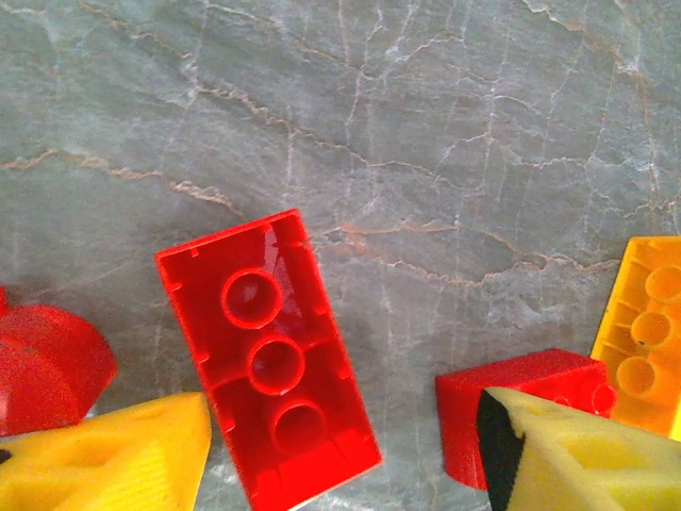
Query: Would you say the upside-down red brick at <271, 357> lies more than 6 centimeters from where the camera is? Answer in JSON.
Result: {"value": true}
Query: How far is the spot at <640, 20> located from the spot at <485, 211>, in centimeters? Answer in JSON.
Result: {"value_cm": 9.6}
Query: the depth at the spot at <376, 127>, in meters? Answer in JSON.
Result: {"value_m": 0.121}
